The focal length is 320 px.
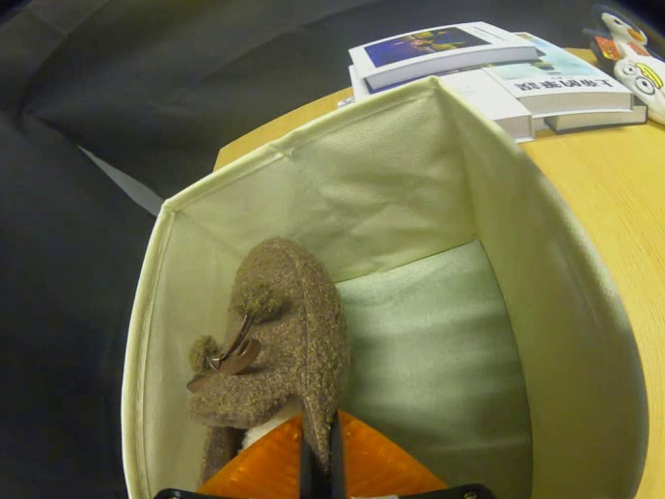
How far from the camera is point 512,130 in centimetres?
23.6

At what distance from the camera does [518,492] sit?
4.83 inches

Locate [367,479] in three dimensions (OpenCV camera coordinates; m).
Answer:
(0.012, 0.079, 0.071)

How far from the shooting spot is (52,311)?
0.461 meters

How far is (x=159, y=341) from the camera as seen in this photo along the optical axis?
144 mm

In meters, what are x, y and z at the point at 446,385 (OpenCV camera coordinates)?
(0.085, 0.110, 0.199)

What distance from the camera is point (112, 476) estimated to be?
0.381m

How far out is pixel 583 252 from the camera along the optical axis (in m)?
0.069

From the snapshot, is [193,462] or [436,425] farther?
[436,425]

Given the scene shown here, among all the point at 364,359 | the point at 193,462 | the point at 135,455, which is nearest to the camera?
the point at 135,455

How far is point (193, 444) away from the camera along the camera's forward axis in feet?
0.412

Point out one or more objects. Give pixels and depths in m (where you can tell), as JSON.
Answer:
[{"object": "open cream fabric storage box", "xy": [561, 319], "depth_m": 0.095}, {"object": "wooden bench", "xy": [657, 223]}]

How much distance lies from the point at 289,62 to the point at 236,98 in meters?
0.149

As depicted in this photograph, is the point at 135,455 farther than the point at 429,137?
No

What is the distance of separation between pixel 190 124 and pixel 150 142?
13.0 cm

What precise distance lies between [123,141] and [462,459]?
936mm

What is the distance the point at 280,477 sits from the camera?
7.1 cm

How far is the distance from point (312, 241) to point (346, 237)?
0.087 ft
